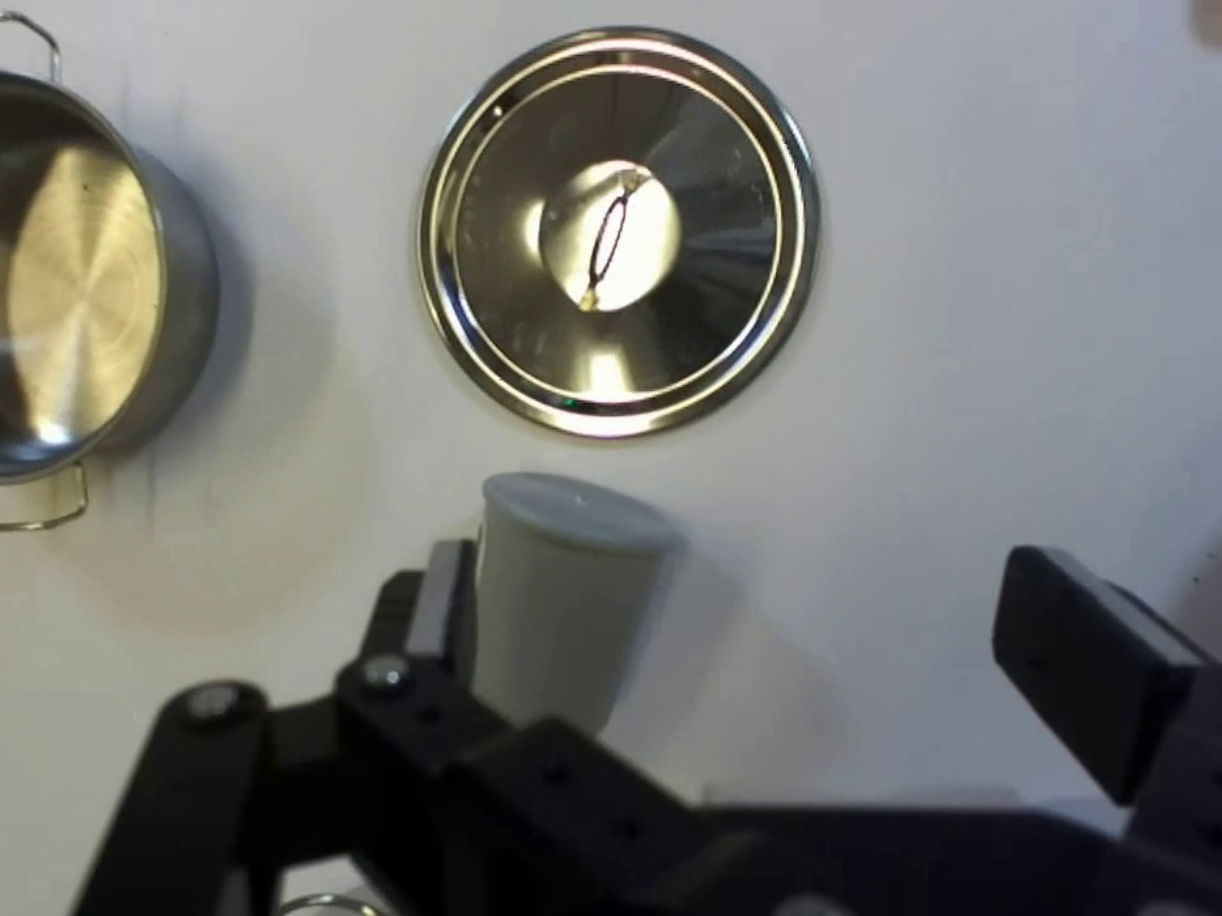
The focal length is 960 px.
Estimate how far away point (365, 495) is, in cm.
25.8
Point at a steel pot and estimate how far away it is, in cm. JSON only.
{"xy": [20, 285], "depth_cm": 26.7}
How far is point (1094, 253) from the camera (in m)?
0.219
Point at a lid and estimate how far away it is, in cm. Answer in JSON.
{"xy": [619, 217], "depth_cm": 23.7}
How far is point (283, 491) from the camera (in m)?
0.262
